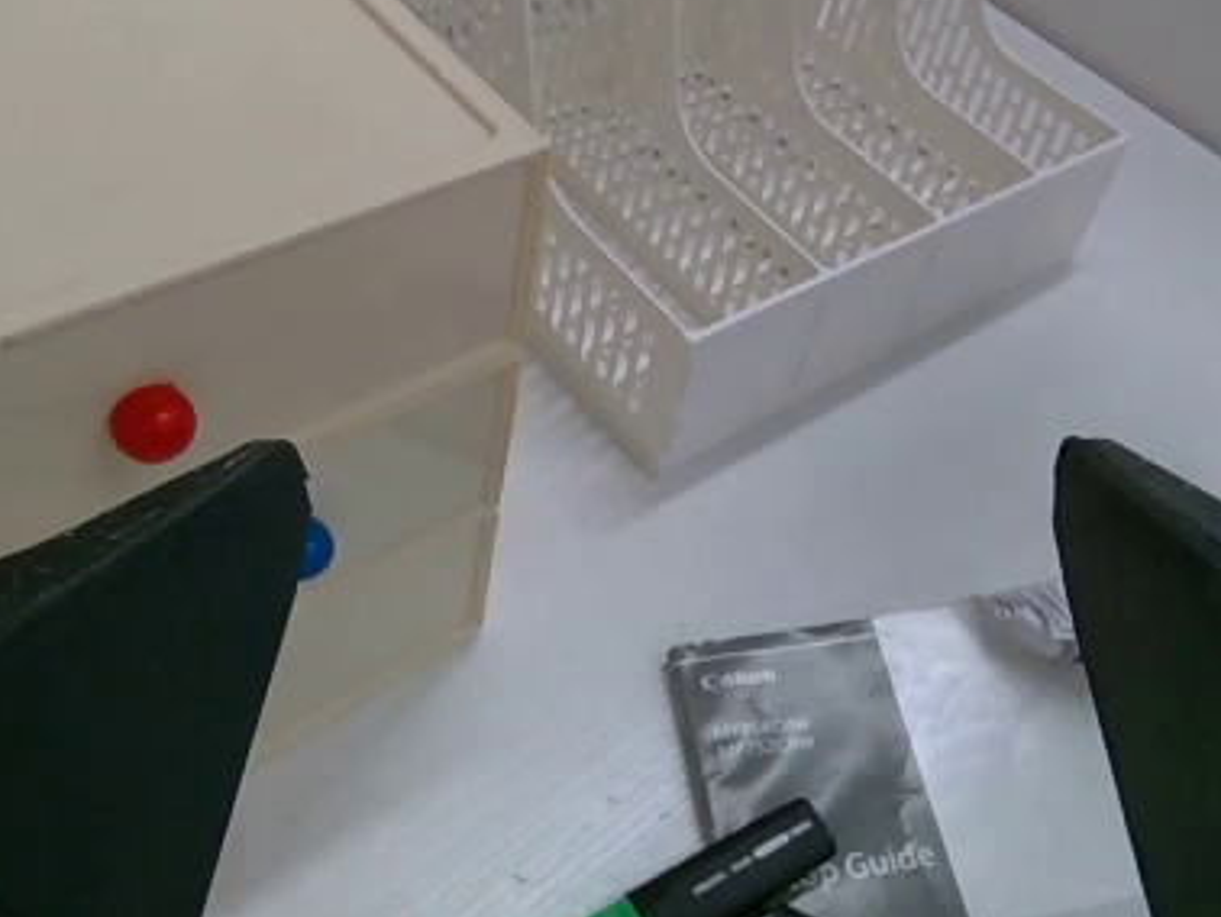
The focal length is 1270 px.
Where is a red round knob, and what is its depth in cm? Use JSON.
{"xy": [153, 421], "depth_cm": 29.3}
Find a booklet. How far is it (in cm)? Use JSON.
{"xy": [938, 731], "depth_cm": 50.8}
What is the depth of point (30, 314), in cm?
26.3
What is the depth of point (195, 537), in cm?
12.1
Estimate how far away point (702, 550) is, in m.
0.550
